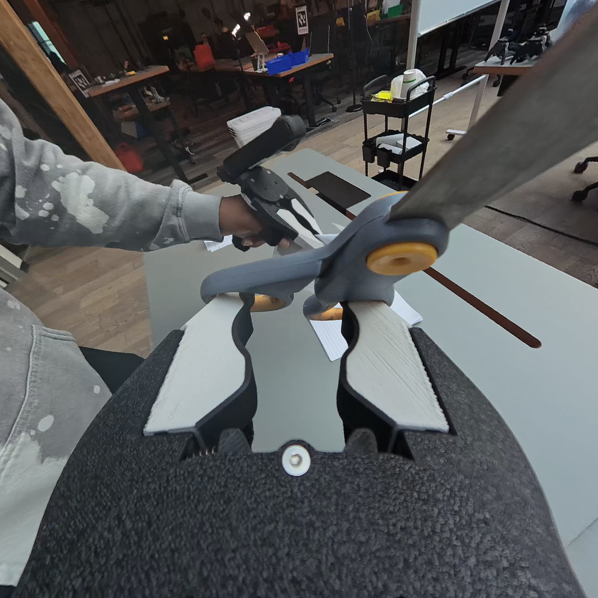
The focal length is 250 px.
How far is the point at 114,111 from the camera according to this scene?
3.563 metres

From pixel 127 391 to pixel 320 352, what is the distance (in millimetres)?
405

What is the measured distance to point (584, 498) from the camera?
28.0 centimetres

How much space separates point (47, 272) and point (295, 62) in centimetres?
352.1

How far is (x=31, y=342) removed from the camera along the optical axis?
10.22 inches

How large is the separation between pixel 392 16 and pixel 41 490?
19.971 feet

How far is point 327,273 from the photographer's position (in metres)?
0.099

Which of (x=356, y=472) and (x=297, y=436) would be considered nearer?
(x=356, y=472)

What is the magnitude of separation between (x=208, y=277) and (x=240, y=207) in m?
0.280

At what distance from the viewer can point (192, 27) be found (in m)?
4.566

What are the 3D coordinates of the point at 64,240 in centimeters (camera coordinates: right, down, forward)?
(-32.7, -8.2, 34.9)

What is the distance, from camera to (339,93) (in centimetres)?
440.9

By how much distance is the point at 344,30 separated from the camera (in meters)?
3.620

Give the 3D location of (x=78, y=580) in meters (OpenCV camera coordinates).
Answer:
(-0.033, 0.042, 0.038)

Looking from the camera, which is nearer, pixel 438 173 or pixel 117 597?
pixel 117 597

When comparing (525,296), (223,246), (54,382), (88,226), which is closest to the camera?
(54,382)

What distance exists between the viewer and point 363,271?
0.088 m

